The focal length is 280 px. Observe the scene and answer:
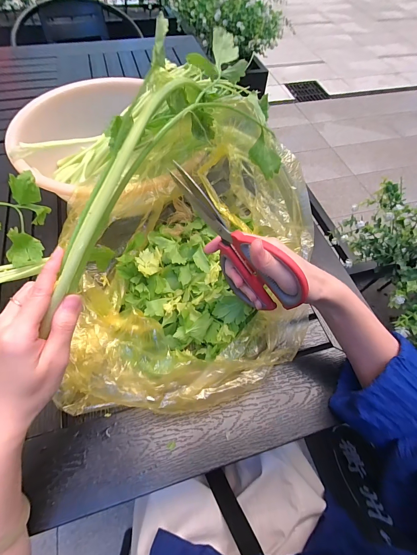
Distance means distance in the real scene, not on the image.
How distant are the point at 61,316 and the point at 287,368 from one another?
284 mm

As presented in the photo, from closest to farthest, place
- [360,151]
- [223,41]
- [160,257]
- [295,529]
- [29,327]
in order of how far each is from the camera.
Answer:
[29,327] → [223,41] → [160,257] → [295,529] → [360,151]

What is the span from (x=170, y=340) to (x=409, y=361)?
0.865 feet

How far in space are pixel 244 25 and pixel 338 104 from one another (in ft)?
4.739

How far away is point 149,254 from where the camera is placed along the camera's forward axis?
1.241ft

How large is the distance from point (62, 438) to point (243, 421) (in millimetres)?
210

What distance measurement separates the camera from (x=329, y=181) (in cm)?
165.5

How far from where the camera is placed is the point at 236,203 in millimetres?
431

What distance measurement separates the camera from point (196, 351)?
36.0cm

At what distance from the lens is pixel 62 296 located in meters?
0.230

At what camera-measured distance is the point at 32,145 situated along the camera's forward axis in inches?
16.30

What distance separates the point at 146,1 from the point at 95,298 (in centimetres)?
170.9

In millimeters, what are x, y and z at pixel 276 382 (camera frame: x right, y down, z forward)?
(89, 138, 360)

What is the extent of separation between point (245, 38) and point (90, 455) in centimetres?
128.6

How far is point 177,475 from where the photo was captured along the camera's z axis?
1.008 ft

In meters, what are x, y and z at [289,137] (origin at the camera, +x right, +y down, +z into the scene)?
(0.547, -0.943, 1.853)

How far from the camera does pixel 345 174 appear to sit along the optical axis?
1.648 m

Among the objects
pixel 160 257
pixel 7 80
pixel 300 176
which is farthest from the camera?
pixel 7 80

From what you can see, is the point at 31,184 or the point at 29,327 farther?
the point at 31,184

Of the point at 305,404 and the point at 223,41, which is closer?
the point at 223,41

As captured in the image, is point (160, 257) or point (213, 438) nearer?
point (213, 438)

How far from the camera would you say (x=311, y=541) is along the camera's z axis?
0.436m

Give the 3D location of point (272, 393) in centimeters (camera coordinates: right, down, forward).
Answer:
(8.3, 14.8, 35.3)
